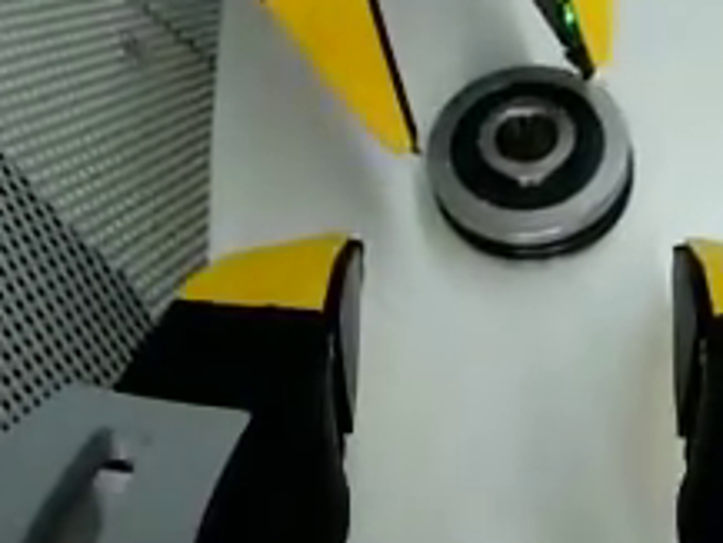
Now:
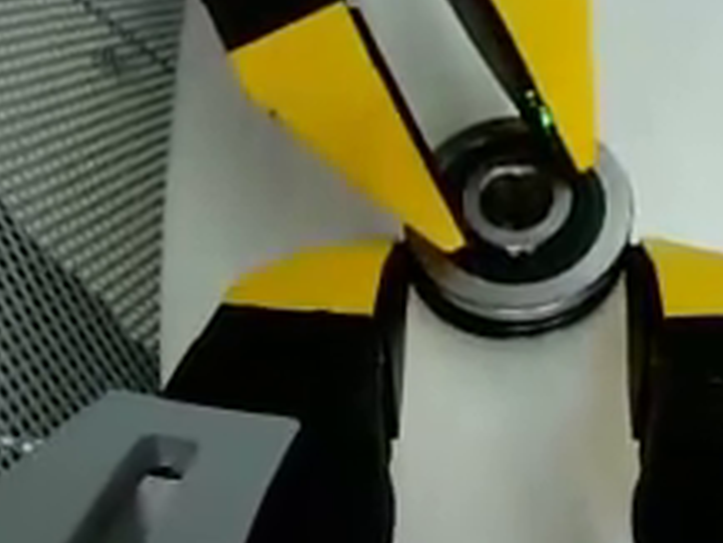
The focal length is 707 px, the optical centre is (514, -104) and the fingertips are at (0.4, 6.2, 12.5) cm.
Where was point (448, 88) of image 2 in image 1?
[467, 23]
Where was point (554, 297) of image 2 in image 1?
[559, 220]
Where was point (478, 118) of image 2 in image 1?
[500, 63]
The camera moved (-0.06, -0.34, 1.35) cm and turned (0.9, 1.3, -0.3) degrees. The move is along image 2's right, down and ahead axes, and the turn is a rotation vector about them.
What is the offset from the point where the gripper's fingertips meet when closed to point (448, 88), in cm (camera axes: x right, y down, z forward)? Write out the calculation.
Match in image 1: (467, 23)
Lens distortion: too large to triangulate
Estimated depth ≈ 16.3 cm
Right of the camera ≈ -1.6 cm
Down from the camera ≈ 4.6 cm
Offset = (right, down, depth) - fingertips = (-1.6, 4.6, 16.3) - (0.4, 6.2, 12.5) = (-2.0, -1.6, 3.8) cm
Would the fingertips close on that exact spot? no
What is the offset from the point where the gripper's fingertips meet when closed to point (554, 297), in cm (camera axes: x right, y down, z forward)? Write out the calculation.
Match in image 1: (559, 220)
Lens distortion: too large to triangulate
Estimated depth ≈ 10.6 cm
Right of the camera ≈ 0.7 cm
Down from the camera ≈ 6.8 cm
Offset = (right, down, depth) - fingertips = (0.7, 6.8, 10.6) - (0.4, 6.2, 12.5) = (0.3, 0.6, -1.9) cm
Would the fingertips close on that exact spot? yes
